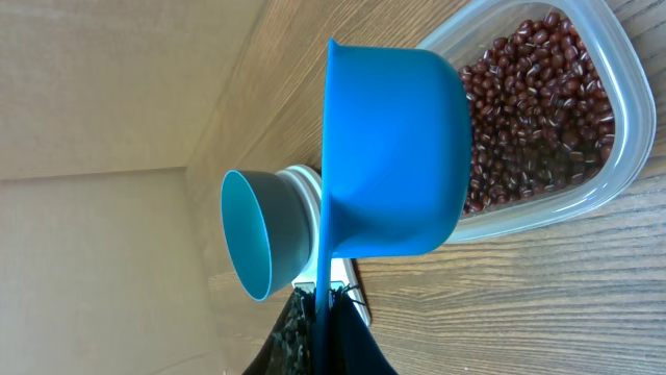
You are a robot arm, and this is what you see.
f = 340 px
the spot at [377, 45] z distance from camera (inches) = 12.9
lens-to-spot at [400, 241] distance (inches) = 3.9
the spot at [560, 163] camera depth (inches) = 7.0
Euclidean the spot at [533, 233]–the spot at [555, 124] (inches) = 3.4
shallower of the spot at [517, 255] and the spot at [555, 124] = spot at [555, 124]
measured distance the spot at [517, 255] to the spot at [400, 241] (inches) = 7.4
